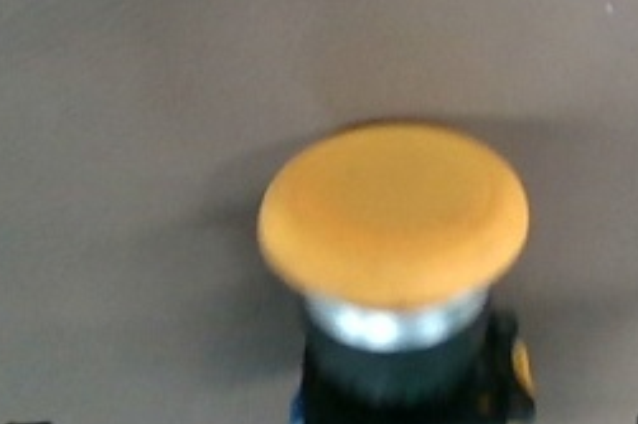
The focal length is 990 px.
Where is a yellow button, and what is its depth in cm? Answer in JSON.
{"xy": [392, 212], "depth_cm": 14.0}
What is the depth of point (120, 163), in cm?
15.7
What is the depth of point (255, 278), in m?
0.169
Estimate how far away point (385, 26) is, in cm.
15.0
